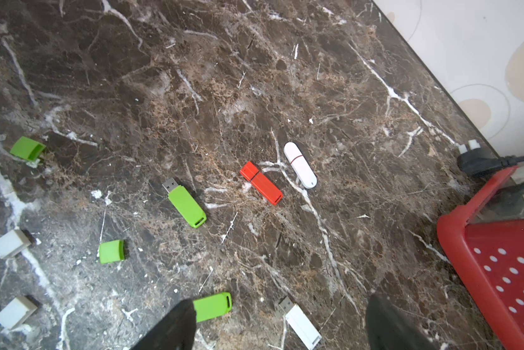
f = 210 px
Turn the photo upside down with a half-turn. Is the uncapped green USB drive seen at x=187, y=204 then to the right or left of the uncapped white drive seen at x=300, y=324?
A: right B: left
A: right
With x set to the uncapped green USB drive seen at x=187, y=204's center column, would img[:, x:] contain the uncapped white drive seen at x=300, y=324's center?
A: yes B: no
A: yes
